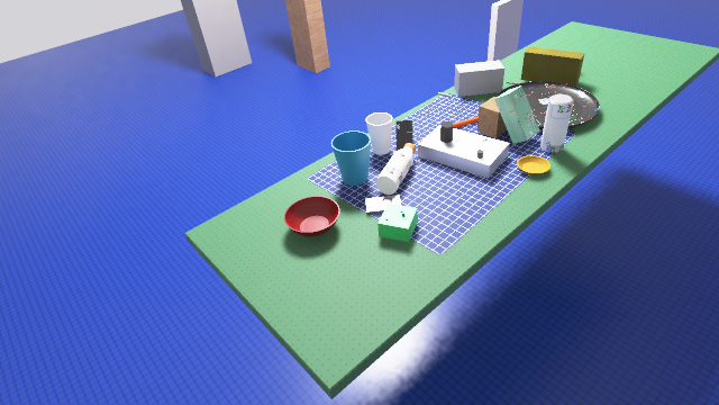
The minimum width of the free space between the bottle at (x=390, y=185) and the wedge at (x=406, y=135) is 1 in.
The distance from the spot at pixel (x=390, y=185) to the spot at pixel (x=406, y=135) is 8 in.
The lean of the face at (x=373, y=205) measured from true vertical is 89°.
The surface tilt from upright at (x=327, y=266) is 90°.
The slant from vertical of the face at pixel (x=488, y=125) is 0°.
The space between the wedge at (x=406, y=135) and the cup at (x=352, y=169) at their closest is 5 in.
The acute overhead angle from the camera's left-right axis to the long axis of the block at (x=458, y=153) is 37°.
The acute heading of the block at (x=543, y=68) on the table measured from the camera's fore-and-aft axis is 52°.
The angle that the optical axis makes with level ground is 39°.
